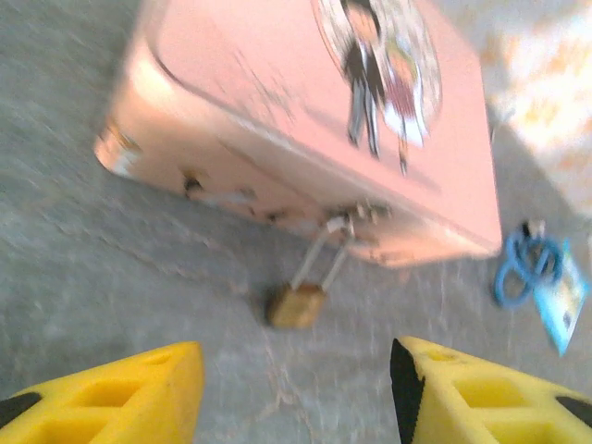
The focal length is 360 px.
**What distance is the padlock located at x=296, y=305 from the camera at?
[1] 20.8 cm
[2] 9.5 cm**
[1]

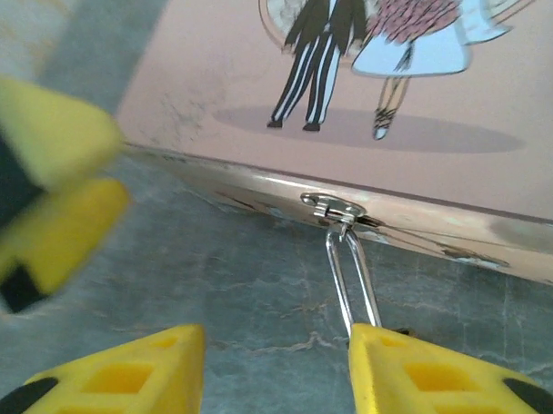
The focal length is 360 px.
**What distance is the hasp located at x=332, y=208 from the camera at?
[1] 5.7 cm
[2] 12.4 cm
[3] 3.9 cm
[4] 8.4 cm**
[2]

